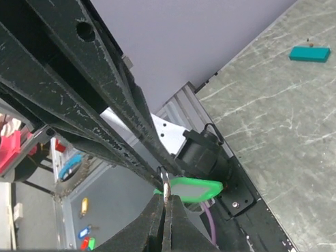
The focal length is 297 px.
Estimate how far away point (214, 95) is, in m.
0.723
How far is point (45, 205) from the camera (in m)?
2.553
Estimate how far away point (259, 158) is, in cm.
58.3
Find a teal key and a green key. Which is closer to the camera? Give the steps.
Teal key: at (309, 53), depth: about 59.1 cm
Green key: at (193, 188), depth: about 17.3 cm
Compare the depths: 17.3 < 59.1
Closer to the camera: green key
